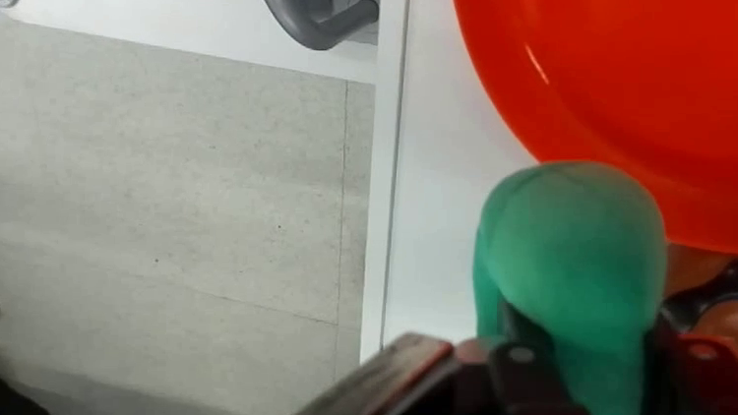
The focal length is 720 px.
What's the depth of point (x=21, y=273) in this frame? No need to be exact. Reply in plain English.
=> The estimated depth of point (x=21, y=273) from the camera is 1590 millimeters.
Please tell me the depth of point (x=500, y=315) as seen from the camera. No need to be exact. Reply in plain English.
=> Point (x=500, y=315) lies at roughly 149 millimeters from the camera.
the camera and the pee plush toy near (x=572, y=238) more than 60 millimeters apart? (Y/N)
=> Y
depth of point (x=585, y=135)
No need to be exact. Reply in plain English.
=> The estimated depth of point (x=585, y=135) from the camera is 224 millimeters.
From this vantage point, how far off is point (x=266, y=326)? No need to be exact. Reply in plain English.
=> The depth of point (x=266, y=326) is 1422 millimeters.
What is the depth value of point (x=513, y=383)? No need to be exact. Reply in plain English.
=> Point (x=513, y=383) has a depth from the camera of 115 millimeters.
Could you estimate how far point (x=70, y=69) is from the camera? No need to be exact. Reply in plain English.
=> The depth of point (x=70, y=69) is 1324 millimeters.
